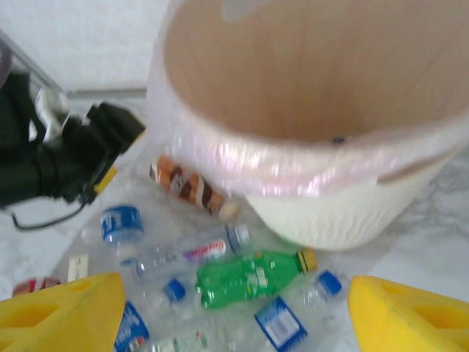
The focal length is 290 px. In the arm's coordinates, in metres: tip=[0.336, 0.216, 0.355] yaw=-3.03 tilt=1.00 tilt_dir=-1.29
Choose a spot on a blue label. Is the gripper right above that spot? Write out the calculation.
Blue label: at (282, 328)
Going straight down, the gripper lands at: (299, 337)
Error right in the picture ≈ -0.018 m
Error up in the picture ≈ 0.010 m
Picture right, in the arm's axes = (cos(yaw), sin(yaw)) = (cos(-3.03), sin(-3.03)) = (-0.994, -0.111)
Picture up, in the arm's axes = (-sin(yaw), cos(yaw)) = (0.111, -0.994)
Move = error right * picture right + error up * picture up = -0.018 * (-0.994, -0.111) + 0.010 * (0.111, -0.994) = (0.019, -0.008) m
Goal = tip + move = (0.336, 0.216) + (0.019, -0.008) = (0.355, 0.208) m
Length of the move = sqrt(0.019^2 + (-0.008)^2) = 0.021 m
Lined up (within 0.02 m)? 0.021 >= 0.02, so no
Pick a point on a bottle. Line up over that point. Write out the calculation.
Bottle: at (256, 275)
Going straight down, the gripper lands at: (299, 337)
Error right in the picture ≈ -0.046 m
Error up in the picture ≈ 0.070 m
Picture right, in the arm's axes = (cos(yaw), sin(yaw)) = (cos(-3.03), sin(-3.03)) = (-0.994, -0.111)
Picture up, in the arm's axes = (-sin(yaw), cos(yaw)) = (0.111, -0.994)
Move = error right * picture right + error up * picture up = -0.046 * (-0.994, -0.111) + 0.070 * (0.111, -0.994) = (0.053, -0.064) m
Goal = tip + move = (0.336, 0.216) + (0.053, -0.064) = (0.389, 0.152) m
Length of the move = sqrt(0.053^2 + (-0.064)^2) = 0.083 m
Already lined up (within 0.02 m)? 0.083 >= 0.02, so no
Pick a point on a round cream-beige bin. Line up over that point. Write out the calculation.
Round cream-beige bin: at (253, 95)
Going straight down, the gripper lands at: (299, 337)
Error right in the picture ≈ -0.024 m
Error up in the picture ≈ 0.285 m
Picture right, in the arm's axes = (cos(yaw), sin(yaw)) = (cos(-3.03), sin(-3.03)) = (-0.994, -0.111)
Picture up, in the arm's axes = (-sin(yaw), cos(yaw)) = (0.111, -0.994)
Move = error right * picture right + error up * picture up = -0.024 * (-0.994, -0.111) + 0.285 * (0.111, -0.994) = (0.055, -0.281) m
Goal = tip + move = (0.336, 0.216) + (0.055, -0.281) = (0.391, -0.065) m
Length of the move = sqrt(0.055^2 + (-0.281)^2) = 0.286 m
Already lined up (within 0.02 m)? 0.286 >= 0.02, so no
